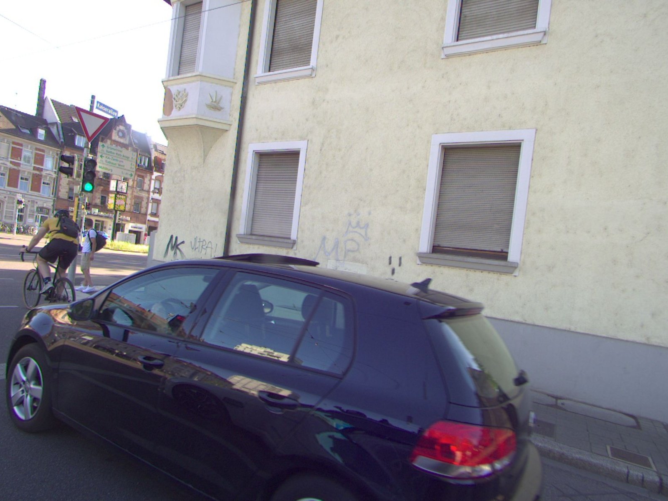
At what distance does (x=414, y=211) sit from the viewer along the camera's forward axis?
699 centimetres

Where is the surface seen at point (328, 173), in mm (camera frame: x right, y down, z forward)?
(-114, -1399, 7868)

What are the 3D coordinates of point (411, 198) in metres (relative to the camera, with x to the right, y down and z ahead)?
(1.32, -0.84, 7.08)

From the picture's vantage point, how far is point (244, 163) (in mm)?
8923

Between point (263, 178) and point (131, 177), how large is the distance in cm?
449

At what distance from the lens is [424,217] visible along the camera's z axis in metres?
6.91

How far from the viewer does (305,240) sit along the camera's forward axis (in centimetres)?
802

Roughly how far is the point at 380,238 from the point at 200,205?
15.1ft

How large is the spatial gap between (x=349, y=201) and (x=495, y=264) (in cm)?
276

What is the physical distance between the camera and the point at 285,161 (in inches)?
340

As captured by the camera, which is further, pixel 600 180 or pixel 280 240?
pixel 280 240

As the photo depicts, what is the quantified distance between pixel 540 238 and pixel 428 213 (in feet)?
5.56

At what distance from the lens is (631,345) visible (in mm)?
5403

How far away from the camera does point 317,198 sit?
796 cm

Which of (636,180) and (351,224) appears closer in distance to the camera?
(636,180)

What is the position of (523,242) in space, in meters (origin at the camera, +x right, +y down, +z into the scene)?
(2.79, -0.10, 6.17)

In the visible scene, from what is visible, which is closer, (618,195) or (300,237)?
(618,195)

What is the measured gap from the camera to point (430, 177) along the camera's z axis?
6900 millimetres

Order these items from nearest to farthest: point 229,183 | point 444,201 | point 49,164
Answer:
point 444,201 < point 229,183 < point 49,164

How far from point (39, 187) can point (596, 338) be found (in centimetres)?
6252

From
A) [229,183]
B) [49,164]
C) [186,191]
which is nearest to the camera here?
[229,183]

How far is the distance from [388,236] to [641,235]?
138 inches

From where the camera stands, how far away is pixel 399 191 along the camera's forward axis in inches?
281
